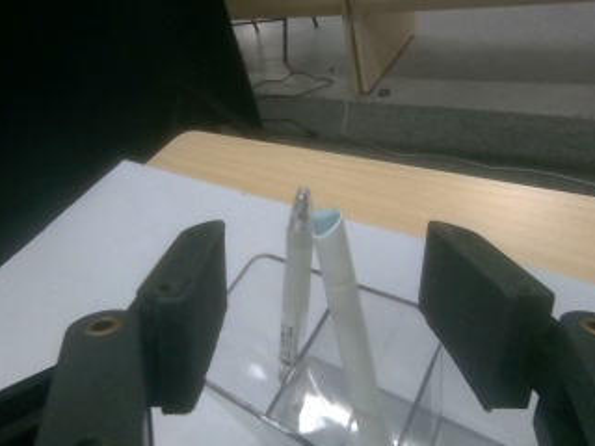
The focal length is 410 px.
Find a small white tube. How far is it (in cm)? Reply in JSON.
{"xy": [330, 238], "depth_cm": 14.7}
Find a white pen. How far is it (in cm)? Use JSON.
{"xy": [300, 231], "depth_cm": 15.4}
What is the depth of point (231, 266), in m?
0.33
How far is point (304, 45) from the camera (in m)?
2.28
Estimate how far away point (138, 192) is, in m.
0.44
